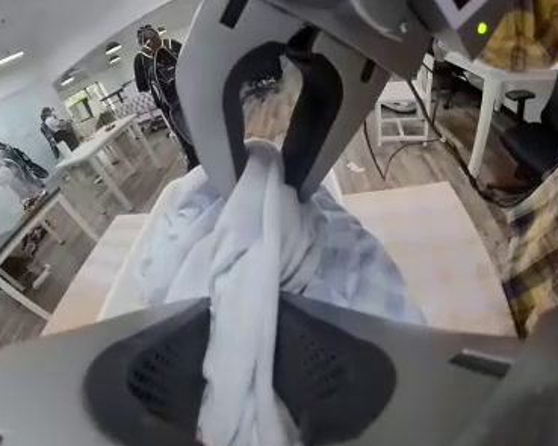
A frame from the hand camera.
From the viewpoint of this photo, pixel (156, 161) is 8 feet away.
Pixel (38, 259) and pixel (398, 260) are 11 feet apart.
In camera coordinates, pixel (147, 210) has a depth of 7 feet.
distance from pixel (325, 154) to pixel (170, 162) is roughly 10 feet
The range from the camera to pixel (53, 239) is 7 feet.
